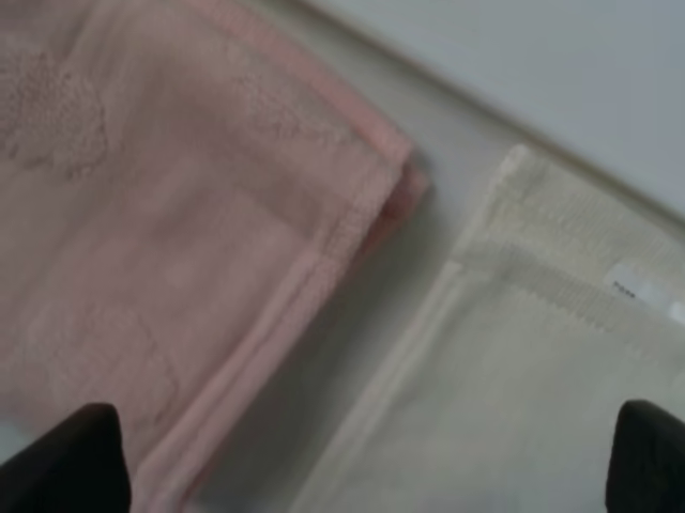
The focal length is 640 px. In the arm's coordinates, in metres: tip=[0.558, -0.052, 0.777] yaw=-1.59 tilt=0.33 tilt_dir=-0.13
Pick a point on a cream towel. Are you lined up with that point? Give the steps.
Cream towel: pixel (546, 326)
Where the gripper would land: (348, 357)
Error right in the picture ≈ 0.057 m
Error up in the picture ≈ 0.008 m
Picture right, in the arm's axes = (cos(yaw), sin(yaw)) = (cos(-1.59), sin(-1.59)) = (-0.019, -1.000)
Picture up, in the arm's axes = (-sin(yaw), cos(yaw)) = (1.000, -0.019)
Move = error right * picture right + error up * picture up = 0.057 * (-0.019, -1.000) + 0.008 * (1.000, -0.019) = (0.007, -0.057) m
Goal = tip + move = (0.558, -0.052) + (0.007, -0.057) = (0.565, -0.109) m
Distance to move = sqrt(0.007^2 + (-0.057)^2) = 0.057 m
Lined up (within 0.02 m)? 0.057 >= 0.02, so no
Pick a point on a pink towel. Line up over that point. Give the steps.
Pink towel: pixel (198, 181)
Where the gripper would land: (348, 357)
Error right in the picture ≈ -0.039 m
Error up in the picture ≈ 0.049 m
Picture right, in the arm's axes = (cos(yaw), sin(yaw)) = (cos(-1.59), sin(-1.59)) = (-0.019, -1.000)
Picture up, in the arm's axes = (-sin(yaw), cos(yaw)) = (1.000, -0.019)
Move = error right * picture right + error up * picture up = -0.039 * (-0.019, -1.000) + 0.049 * (1.000, -0.019) = (0.050, 0.038) m
Goal = tip + move = (0.558, -0.052) + (0.050, 0.038) = (0.608, -0.014) m
Distance to move = sqrt(0.050^2 + 0.038^2) = 0.063 m
Lined up before moving (within 0.02 m)? 0.063 >= 0.02, so no
